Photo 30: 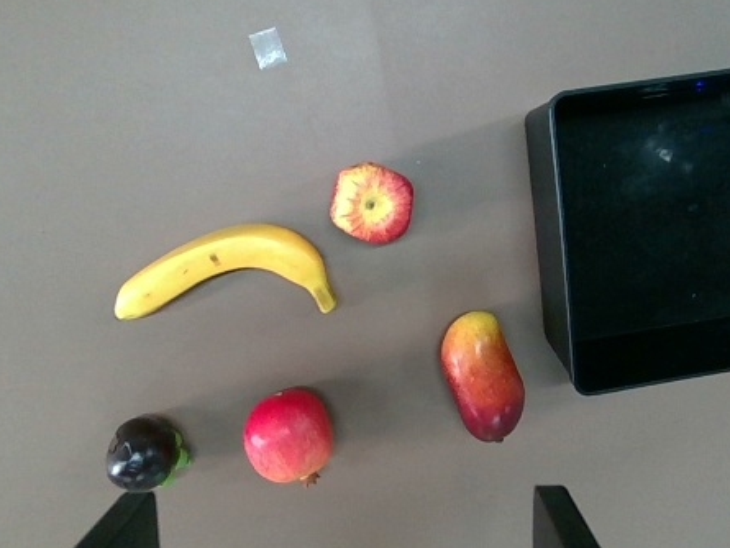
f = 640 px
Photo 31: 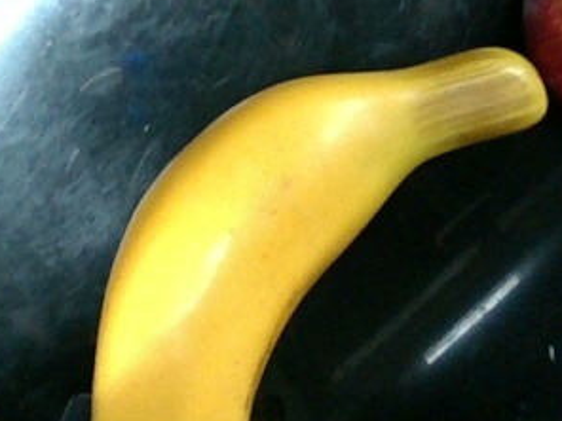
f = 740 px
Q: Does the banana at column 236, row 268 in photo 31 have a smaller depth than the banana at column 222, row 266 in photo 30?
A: yes
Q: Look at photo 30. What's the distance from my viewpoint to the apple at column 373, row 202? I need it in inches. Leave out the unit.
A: 19.9
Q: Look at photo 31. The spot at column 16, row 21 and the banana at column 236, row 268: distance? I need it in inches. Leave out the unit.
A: 3.2
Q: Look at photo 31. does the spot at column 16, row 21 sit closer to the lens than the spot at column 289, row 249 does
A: no
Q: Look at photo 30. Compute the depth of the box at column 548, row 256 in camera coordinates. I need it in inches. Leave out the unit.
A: 21.2
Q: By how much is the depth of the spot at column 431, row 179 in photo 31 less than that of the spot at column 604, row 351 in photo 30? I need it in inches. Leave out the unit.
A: 15.0
